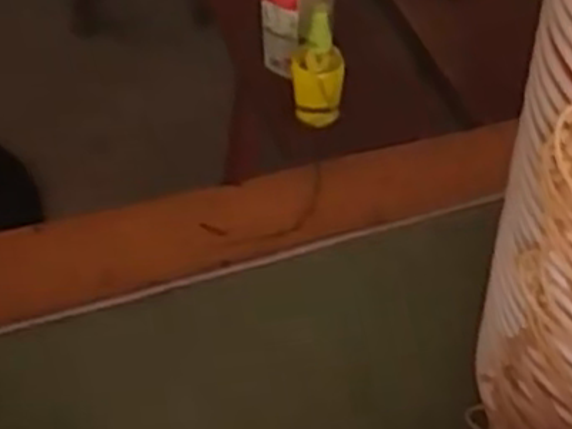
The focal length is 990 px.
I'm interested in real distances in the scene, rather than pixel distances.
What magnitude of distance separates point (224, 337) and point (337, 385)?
58 mm

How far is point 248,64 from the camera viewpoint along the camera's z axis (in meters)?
1.695

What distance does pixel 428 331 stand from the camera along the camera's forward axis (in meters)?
0.468

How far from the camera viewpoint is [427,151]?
22.61 inches

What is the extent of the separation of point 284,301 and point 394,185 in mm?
116

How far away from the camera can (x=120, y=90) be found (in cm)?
178.0

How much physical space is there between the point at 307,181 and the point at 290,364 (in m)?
0.132

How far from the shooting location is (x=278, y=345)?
1.548 feet

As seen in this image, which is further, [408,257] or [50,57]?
[50,57]

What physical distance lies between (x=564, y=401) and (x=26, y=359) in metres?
0.243

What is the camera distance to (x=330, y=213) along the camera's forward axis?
1.810ft

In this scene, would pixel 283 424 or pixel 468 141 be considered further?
pixel 468 141

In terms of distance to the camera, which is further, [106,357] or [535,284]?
[106,357]

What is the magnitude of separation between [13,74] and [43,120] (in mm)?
96

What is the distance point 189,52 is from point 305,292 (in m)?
1.281

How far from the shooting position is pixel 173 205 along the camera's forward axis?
0.550 meters

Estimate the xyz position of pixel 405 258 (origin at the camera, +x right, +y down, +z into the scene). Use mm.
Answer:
(61, 22, 497)

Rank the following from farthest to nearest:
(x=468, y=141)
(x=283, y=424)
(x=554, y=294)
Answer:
(x=468, y=141)
(x=283, y=424)
(x=554, y=294)

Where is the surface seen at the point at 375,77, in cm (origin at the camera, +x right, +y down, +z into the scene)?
(9.1, -13.8, 98.8)

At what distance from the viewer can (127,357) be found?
471mm

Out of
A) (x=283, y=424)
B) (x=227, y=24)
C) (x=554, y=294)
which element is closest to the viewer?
(x=554, y=294)

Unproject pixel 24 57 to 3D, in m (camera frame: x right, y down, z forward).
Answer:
(-0.462, -0.281, 1.809)

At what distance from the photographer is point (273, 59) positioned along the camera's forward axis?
94.6 cm
